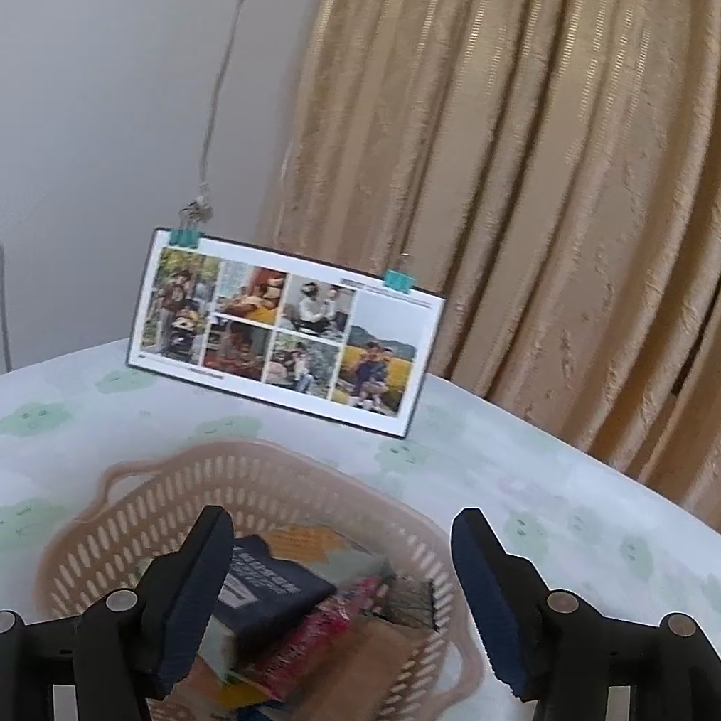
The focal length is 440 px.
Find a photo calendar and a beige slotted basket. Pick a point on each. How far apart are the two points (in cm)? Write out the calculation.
Photo calendar: pixel (284, 331), depth ≈ 40.2 cm
Beige slotted basket: pixel (94, 545), depth ≈ 16.5 cm
Offset in the image plane ≈ 14.2 cm
Depth offset = 40.2 − 16.5 = 23.7 cm
Straight-line distance = √(offset in the image plane² + depth offset²) = √(14.2² + 23.7²) = 27.6 cm
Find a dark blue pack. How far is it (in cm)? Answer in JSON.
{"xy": [271, 588], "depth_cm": 16.3}
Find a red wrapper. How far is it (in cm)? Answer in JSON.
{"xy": [321, 638], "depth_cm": 14.4}
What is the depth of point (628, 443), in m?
0.73
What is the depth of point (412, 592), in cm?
19.2
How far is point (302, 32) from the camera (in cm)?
82.6
